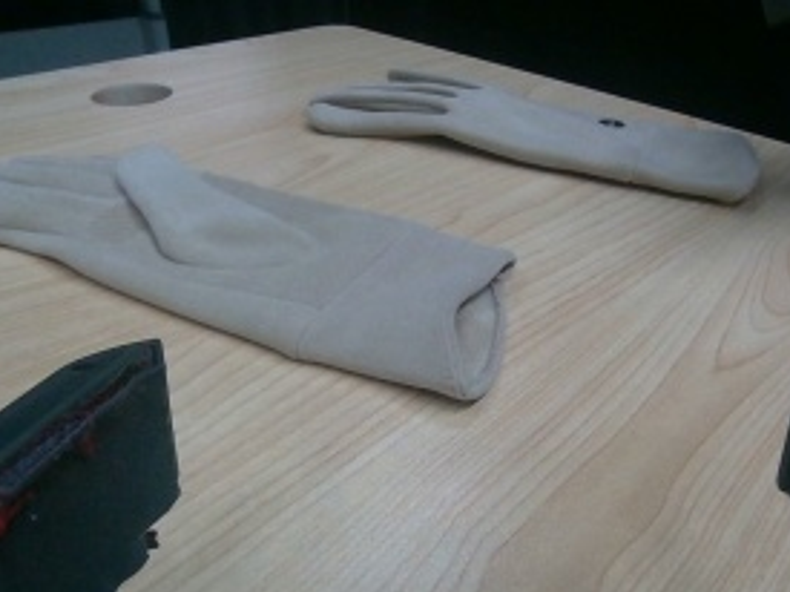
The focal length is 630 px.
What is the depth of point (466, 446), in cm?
17.4
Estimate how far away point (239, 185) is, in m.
0.286
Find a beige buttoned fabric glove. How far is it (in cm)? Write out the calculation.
Position in the image: (650, 153)
Edge pixels: (325, 94), (755, 168)
Size in pixels = √((755 − 325)² + (168 − 94)²) = 436 px
Physical size ≈ 24.1 cm
Depth = focal length × physical size ÷ size in pixels = 630 × 24.1 ÷ 436 = 34.8 cm
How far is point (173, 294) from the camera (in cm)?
22.5
